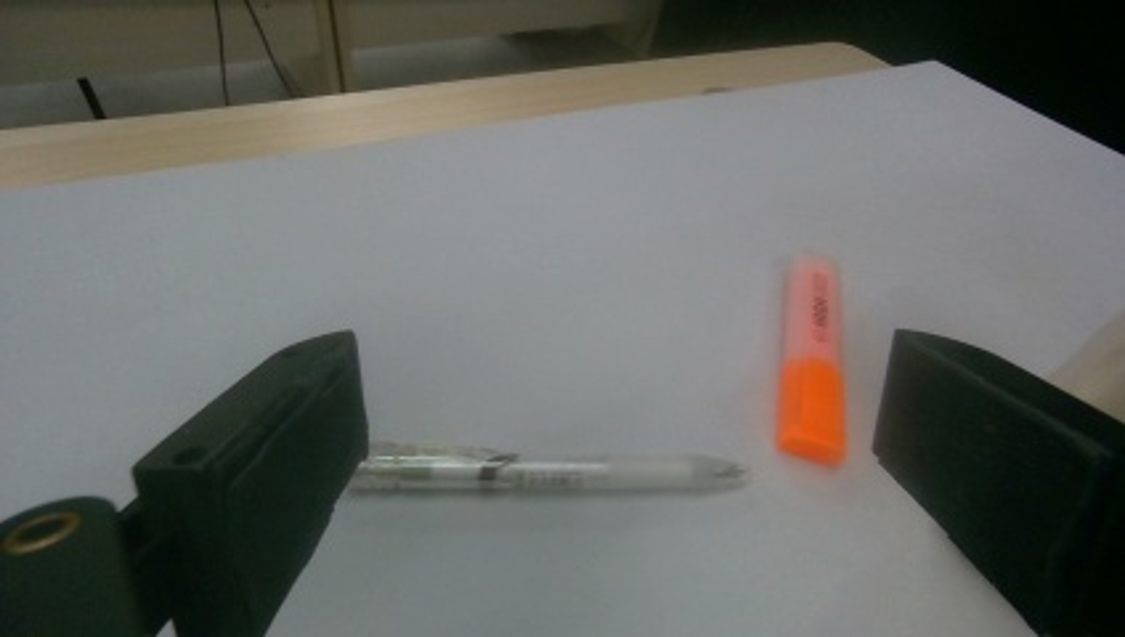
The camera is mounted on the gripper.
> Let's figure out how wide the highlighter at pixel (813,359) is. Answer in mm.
Around 23 mm across.
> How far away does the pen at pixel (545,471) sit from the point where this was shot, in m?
About 0.198 m.
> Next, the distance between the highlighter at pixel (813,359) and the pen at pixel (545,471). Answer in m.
0.122 m or so.
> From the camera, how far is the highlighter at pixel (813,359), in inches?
Roughly 9.4 in.
